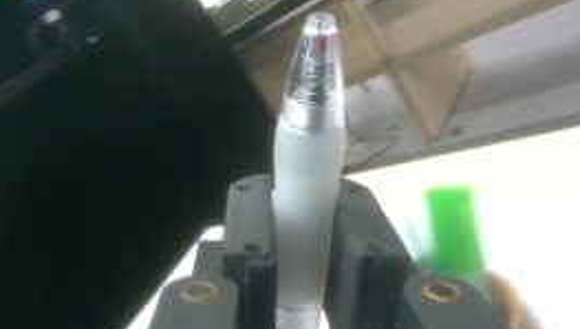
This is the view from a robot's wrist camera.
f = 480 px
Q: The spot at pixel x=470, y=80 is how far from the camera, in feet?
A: Its depth is about 7 feet.
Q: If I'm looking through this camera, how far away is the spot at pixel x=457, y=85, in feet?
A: It's about 7 feet away.
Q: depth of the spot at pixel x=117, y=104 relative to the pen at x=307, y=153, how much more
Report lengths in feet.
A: It's 4 feet deeper.
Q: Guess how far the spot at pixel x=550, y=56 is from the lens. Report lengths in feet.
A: The spot at pixel x=550, y=56 sits about 6 feet away.
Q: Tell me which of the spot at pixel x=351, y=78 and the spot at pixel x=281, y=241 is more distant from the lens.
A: The spot at pixel x=351, y=78.
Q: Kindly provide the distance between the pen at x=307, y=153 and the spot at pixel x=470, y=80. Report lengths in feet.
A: roughly 7 feet
